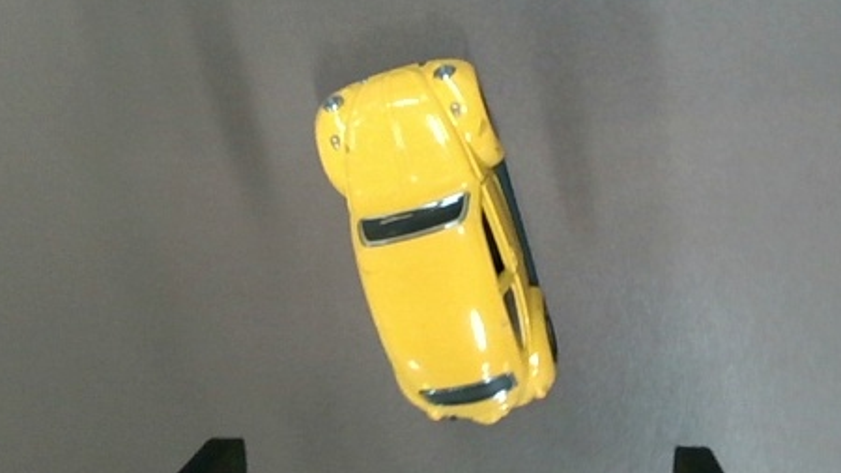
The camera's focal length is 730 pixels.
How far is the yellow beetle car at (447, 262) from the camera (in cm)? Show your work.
Physical span ≈ 10.0 cm
Edges: (385, 74), (498, 418)
Apparent span = √((498 - 385)² + (418 - 74)²) = 362 px
Distance from the camera = focal length × physical span / apparent span = 730 × 10.0 / 362 = 20.2 cm
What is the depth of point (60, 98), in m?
0.22
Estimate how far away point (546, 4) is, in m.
0.20
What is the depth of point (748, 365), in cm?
22.3
